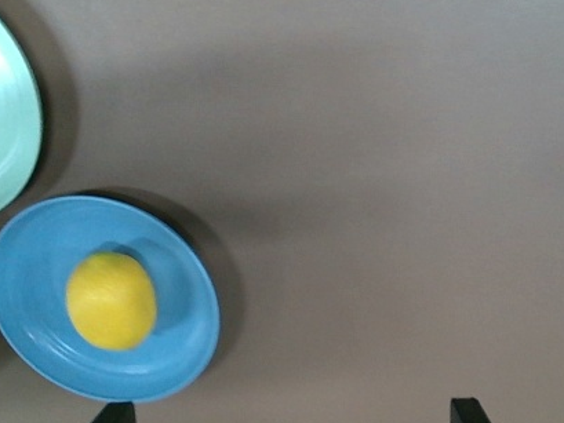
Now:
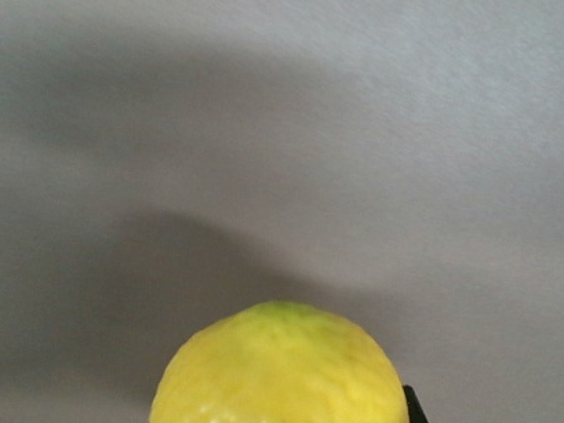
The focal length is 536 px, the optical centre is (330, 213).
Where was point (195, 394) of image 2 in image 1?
moved
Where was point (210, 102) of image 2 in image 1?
[552, 38]
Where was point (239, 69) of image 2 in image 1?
[563, 17]
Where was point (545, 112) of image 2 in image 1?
out of view
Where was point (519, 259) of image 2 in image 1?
out of view
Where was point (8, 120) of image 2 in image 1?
[458, 82]
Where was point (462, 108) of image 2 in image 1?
out of view
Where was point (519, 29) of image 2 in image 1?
out of view
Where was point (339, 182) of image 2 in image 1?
out of view
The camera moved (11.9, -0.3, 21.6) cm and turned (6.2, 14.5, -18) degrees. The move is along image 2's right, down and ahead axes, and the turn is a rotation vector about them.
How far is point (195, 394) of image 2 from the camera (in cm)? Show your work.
Same point in image 1: it moved, so can't triangulate
Estimated depth ≈ 10.3 cm
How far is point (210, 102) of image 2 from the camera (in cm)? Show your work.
Same point in image 1: (552, 38)
Lens distortion: small
Without the rotation = (552, 38) rotated by (-6.2, -14.5, 18) degrees = (434, 159)
Shift in x = 434 - 210 = 224 px
Pixels from centre = 434 - 330 = 104 px
Depth = (focal length · move right - pixels from centre · move ahead) / shift = (536 · 11.9 - 104 · 21.6) / 224 = (6378.4 - 2246.4) / 224 = 4132 / 224 = 18.4 cm
